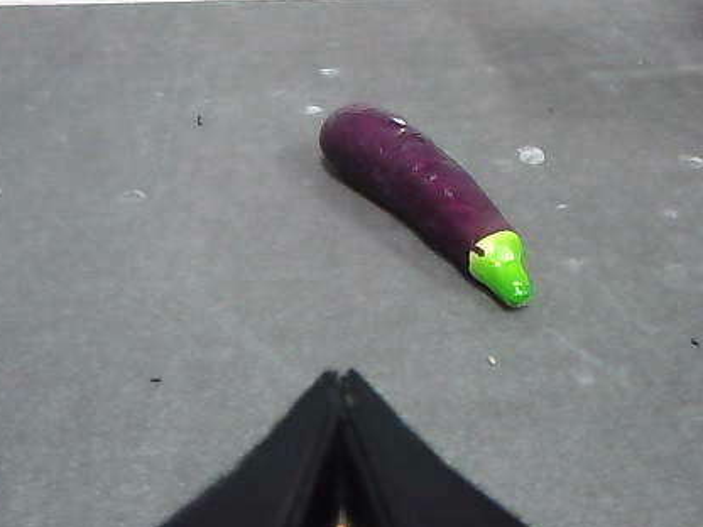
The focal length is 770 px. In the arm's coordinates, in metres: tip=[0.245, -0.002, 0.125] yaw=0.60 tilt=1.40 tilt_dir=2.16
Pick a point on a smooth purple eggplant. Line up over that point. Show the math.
Smooth purple eggplant: pixel (419, 188)
Where the gripper would land: below the picture
Error right in the picture ≈ 0.039 m
Error up in the picture ≈ 0.238 m
Picture right, in the arm's axes = (cos(yaw), sin(yaw)) = (cos(0.60), sin(0.60)) = (0.825, 0.565)
Picture up, in the arm's axes = (-sin(yaw), cos(yaw)) = (-0.565, 0.825)
Move = error right × picture right + error up × picture up = 0.039 × (0.825, 0.565) + 0.238 × (-0.565, 0.825) = (-0.102, 0.218) m
Goal = tip + move = (0.245, -0.002) + (-0.102, 0.218) = (0.143, 0.216) m
Distance to move = √((-0.102)² + 0.218²) = 0.241 m
Lined up before the move (within 0.02 m)? 0.241 ≥ 0.02, so no
